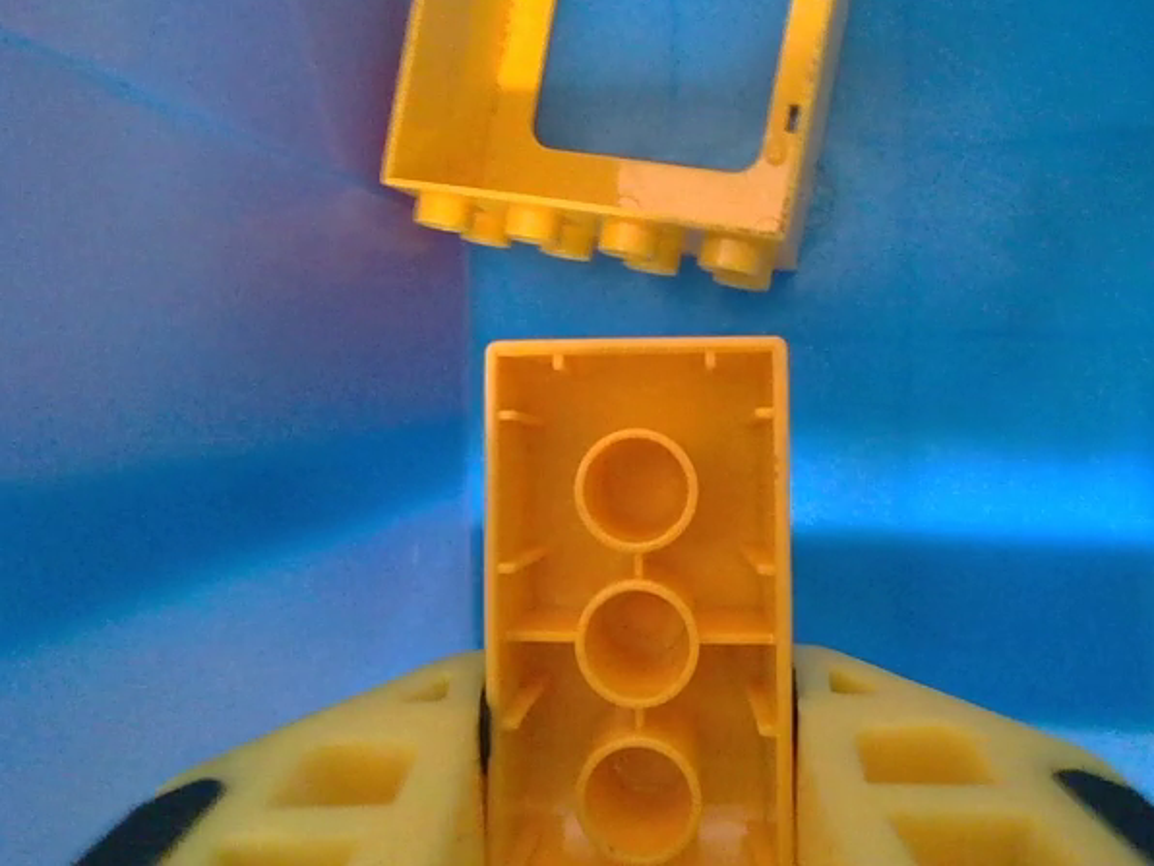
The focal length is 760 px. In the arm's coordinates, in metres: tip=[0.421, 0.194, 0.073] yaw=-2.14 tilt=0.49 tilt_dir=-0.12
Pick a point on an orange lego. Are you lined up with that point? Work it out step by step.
Orange lego: pixel (639, 566)
Where the gripper would land: (634, 688)
Offset right in the picture: about 0.003 m
Offset up in the picture: about 0.017 m
Picture right, in the arm's axes = (cos(yaw), sin(yaw)) = (cos(-2.14), sin(-2.14)) = (-0.539, -0.842)
Picture up, in the arm's axes = (-sin(yaw), cos(yaw)) = (0.842, -0.539)
Move = offset right * picture right + offset up * picture up = 0.003 * (-0.539, -0.842) + 0.017 * (0.842, -0.539) = (0.013, -0.012) m
Target = tip + move = (0.421, 0.194) + (0.013, -0.012) = (0.434, 0.182) m
Length of the move = sqrt(0.013^2 + (-0.012)^2) = 0.018 m
Lined up (within 0.02 m)? 0.018 < 0.02, so yes
